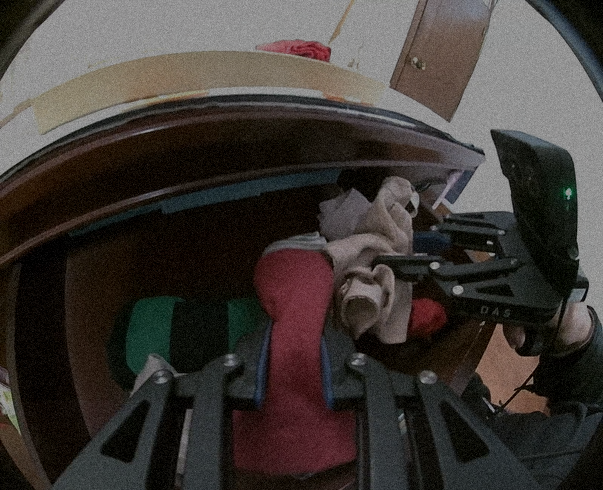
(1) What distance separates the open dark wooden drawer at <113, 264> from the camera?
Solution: Along the camera's viewing axis, the open dark wooden drawer at <113, 264> is 16.4 cm out.
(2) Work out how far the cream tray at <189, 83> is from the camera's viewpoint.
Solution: The depth of the cream tray at <189, 83> is 9.7 cm.
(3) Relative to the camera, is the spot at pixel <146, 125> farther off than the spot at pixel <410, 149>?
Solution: no
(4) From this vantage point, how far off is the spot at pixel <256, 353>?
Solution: The camera's distance to the spot at pixel <256, 353> comes out to 8.1 cm.
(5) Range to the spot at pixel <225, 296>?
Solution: In this image, the depth of the spot at pixel <225, 296> is roughly 18.2 cm.
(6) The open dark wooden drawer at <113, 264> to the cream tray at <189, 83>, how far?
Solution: Measured point to point, the open dark wooden drawer at <113, 264> and the cream tray at <189, 83> are 16.5 cm apart.
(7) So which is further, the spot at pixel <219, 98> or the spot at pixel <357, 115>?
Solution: Between the spot at pixel <219, 98> and the spot at pixel <357, 115>, the object deeper in the scene is the spot at pixel <357, 115>.
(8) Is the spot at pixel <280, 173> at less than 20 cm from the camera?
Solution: yes
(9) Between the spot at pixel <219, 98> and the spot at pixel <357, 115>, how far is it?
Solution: Going straight from the spot at pixel <357, 115> to the spot at pixel <219, 98> covers 9.9 cm.
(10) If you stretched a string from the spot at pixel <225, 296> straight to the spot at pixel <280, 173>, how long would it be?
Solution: The estimated distance from the spot at pixel <280, 173> to the spot at pixel <225, 296> is 10.6 cm.
